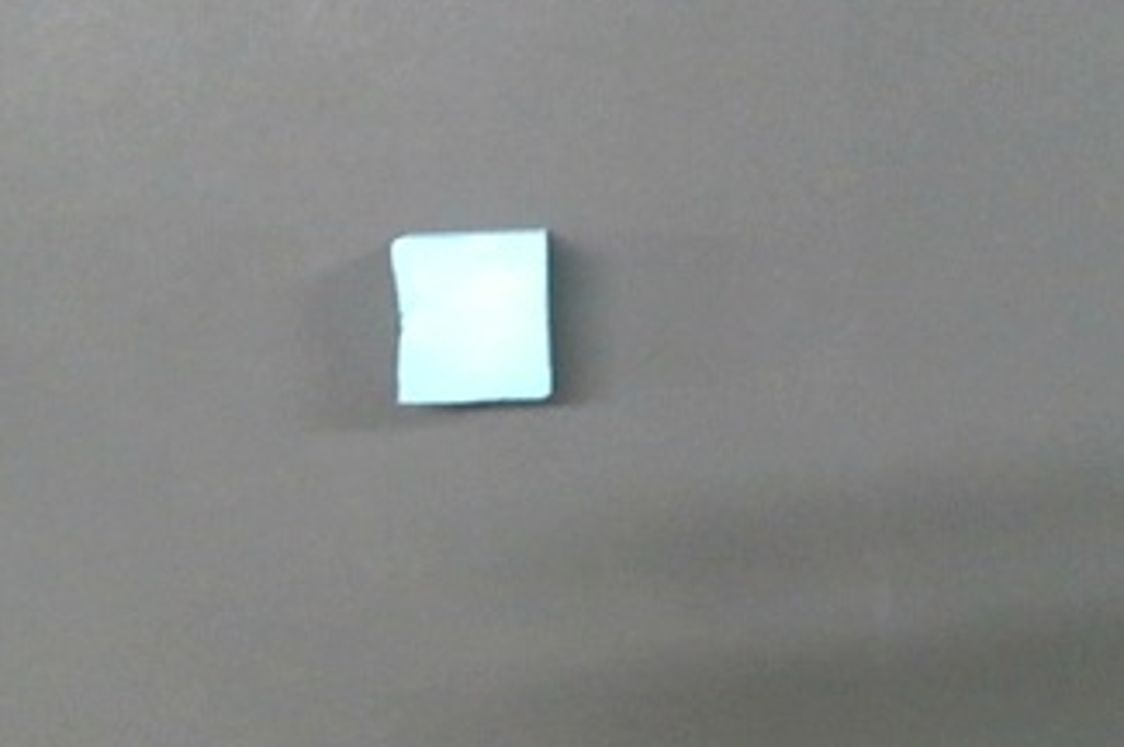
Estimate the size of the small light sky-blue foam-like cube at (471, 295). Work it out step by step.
True size ≈ 6.5 cm
Edges: (469, 231), (475, 401)
Apparent size = √((475 - 469)² + (401 - 231)²) = 170 px
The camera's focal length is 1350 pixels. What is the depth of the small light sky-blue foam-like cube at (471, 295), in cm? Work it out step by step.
Distance from the camera = focal length · true size / apparent size = 1350 · 6.5 / 170 = 51.6 cm
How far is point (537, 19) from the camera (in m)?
0.54
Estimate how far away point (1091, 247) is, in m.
0.56
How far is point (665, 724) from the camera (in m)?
0.61
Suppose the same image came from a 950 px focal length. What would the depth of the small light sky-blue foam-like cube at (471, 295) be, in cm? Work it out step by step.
Distance from the camera = focal length · true size / apparent size = 950 · 6.5 / 170 = 36.3 cm
